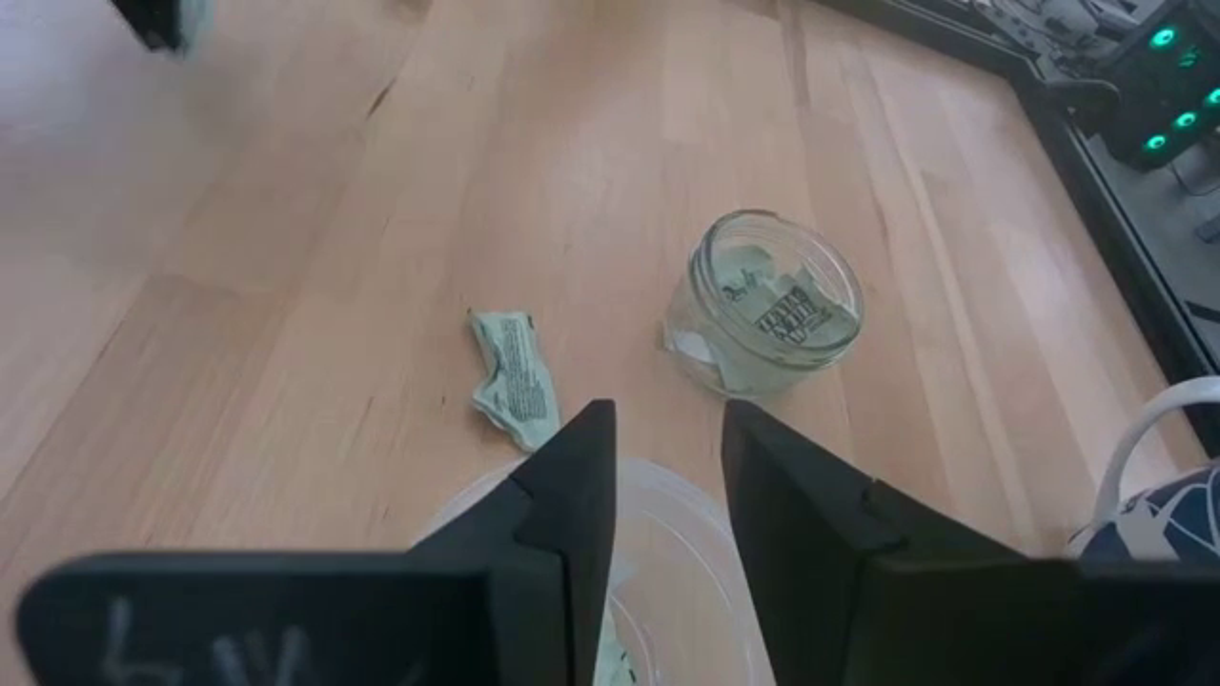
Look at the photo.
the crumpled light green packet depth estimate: 23 centimetres
